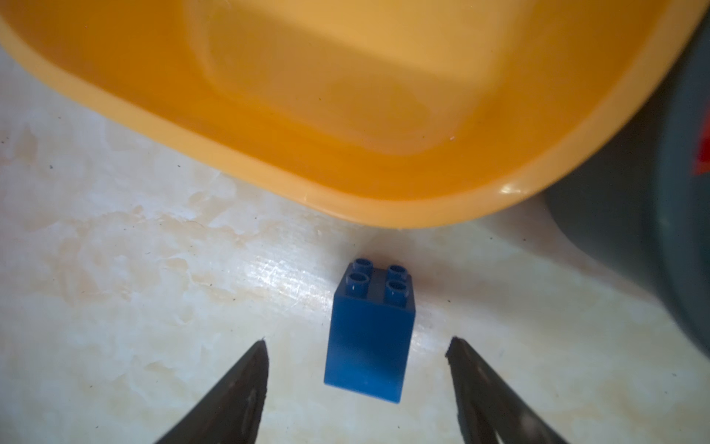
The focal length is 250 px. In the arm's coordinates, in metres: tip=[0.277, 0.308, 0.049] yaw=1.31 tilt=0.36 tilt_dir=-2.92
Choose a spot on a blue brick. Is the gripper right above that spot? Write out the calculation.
Blue brick: pixel (369, 337)
Going straight down, the gripper lands at: (357, 349)
Error right in the picture ≈ 0.004 m
Error up in the picture ≈ 0.005 m
Picture right, in the arm's axes = (cos(yaw), sin(yaw)) = (cos(1.31), sin(1.31)) = (0.258, 0.966)
Picture up, in the arm's axes = (-sin(yaw), cos(yaw)) = (-0.966, 0.258)
Move = error right · picture right + error up · picture up = 0.004 · (0.258, 0.966) + 0.005 · (-0.966, 0.258) = (-0.004, 0.005) m
Target = tip + move = (0.277, 0.308) + (-0.004, 0.005) = (0.273, 0.313) m
Length of the move = √((-0.004)² + 0.005²) = 0.006 m
Lined up (within 0.02 m)? 0.006 < 0.02, so yes
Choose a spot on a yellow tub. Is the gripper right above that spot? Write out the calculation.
Yellow tub: pixel (384, 207)
Going straight down, the gripper lands at: (357, 349)
Error right in the picture ≈ 0.012 m
Error up in the picture ≈ 0.057 m
Picture right, in the arm's axes = (cos(yaw), sin(yaw)) = (cos(1.31), sin(1.31)) = (0.258, 0.966)
Picture up, in the arm's axes = (-sin(yaw), cos(yaw)) = (-0.966, 0.258)
Move = error right · picture right + error up · picture up = 0.012 · (0.258, 0.966) + 0.057 · (-0.966, 0.258) = (-0.052, 0.026) m
Target = tip + move = (0.277, 0.308) + (-0.052, 0.026) = (0.225, 0.334) m
Length of the move = √((-0.052)² + 0.026²) = 0.058 m
Lined up (within 0.02 m)? 0.058 ≥ 0.02, so no
